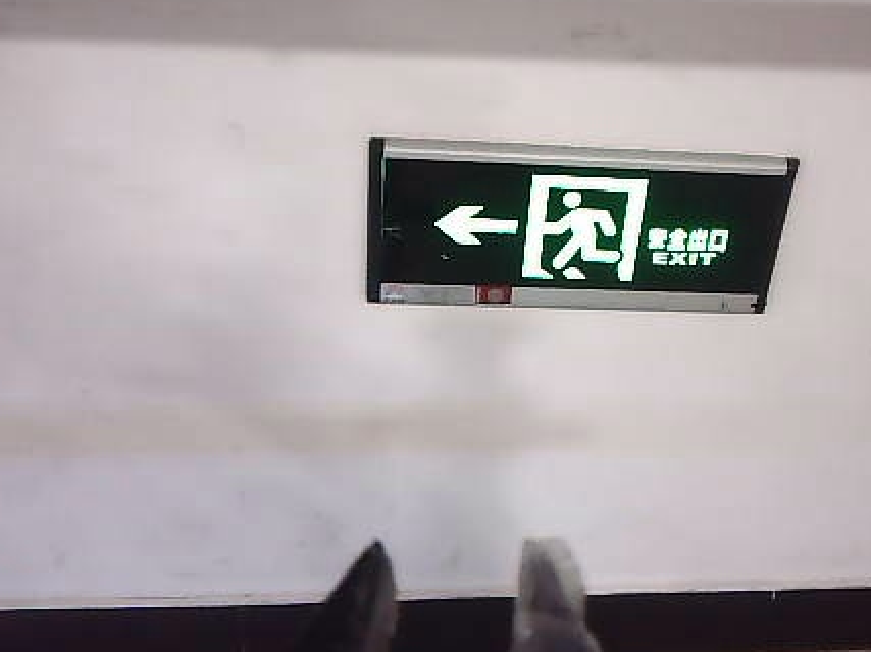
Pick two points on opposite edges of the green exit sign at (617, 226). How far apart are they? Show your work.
Physical size ≈ 35.8 cm
Endpoints: (371, 220), (780, 231)
Size in the image = √((780 - 371)² + (231 - 220)²) = 409 px
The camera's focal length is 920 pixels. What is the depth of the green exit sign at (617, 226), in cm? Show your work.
Distance = focal length · physical size / size in the image = 920 · 35.8 / 409 = 80.5 cm
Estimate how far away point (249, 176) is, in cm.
74.9
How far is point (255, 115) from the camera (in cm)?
72.5
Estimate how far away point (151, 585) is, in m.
0.965
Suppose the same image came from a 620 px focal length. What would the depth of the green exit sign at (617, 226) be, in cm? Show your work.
Distance = focal length · physical size / size in the image = 620 · 35.8 / 409 = 54.3 cm
